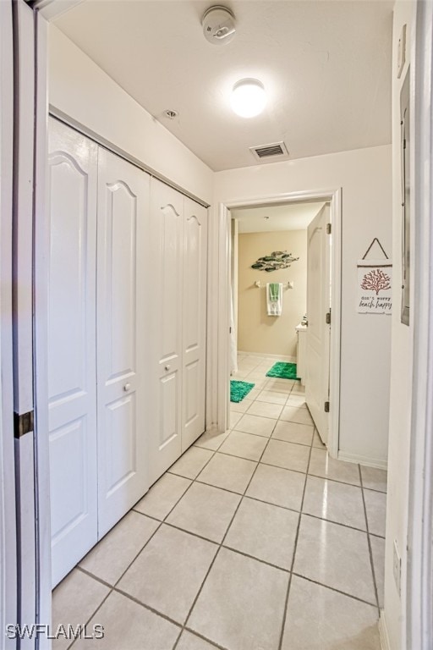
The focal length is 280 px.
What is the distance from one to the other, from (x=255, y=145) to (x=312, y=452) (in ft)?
8.11

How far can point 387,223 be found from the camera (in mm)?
2100

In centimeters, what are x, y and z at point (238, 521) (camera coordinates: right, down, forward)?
(13, 114, 163)

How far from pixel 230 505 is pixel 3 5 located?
7.49ft

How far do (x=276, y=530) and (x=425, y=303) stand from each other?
5.37ft

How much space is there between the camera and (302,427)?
109 inches

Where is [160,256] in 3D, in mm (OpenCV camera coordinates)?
(-379, -459, 1894)

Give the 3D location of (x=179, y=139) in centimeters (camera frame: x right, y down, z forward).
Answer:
(-27, -134, 203)

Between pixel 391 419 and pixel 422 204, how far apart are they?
0.86 meters

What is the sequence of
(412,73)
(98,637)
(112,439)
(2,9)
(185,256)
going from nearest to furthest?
(412,73) → (2,9) → (98,637) → (112,439) → (185,256)

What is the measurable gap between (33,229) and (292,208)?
3.74 m

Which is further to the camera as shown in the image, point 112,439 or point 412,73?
point 112,439

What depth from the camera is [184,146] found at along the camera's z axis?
211 centimetres

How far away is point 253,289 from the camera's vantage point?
18.6 ft

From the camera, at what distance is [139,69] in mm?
1402

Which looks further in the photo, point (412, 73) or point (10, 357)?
point (10, 357)

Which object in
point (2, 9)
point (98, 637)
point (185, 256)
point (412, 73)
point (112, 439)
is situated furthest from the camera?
point (185, 256)

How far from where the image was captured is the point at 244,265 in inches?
223

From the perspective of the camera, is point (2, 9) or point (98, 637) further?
point (98, 637)

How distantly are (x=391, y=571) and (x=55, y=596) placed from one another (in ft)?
4.47

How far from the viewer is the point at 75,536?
4.41 feet

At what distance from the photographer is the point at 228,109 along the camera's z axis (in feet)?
5.57

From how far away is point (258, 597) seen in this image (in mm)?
1214
